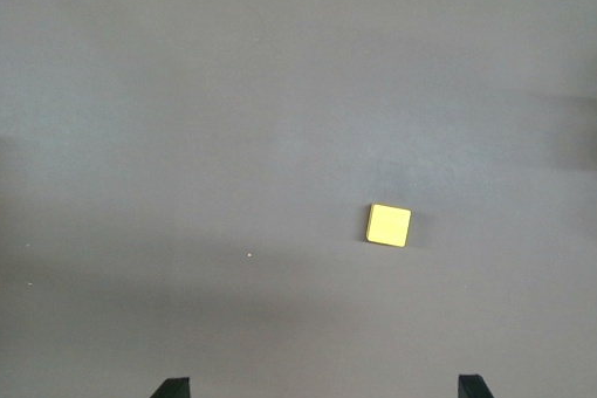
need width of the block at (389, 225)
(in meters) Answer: 0.058 meters
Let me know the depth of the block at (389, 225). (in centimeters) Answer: 59.6 centimeters
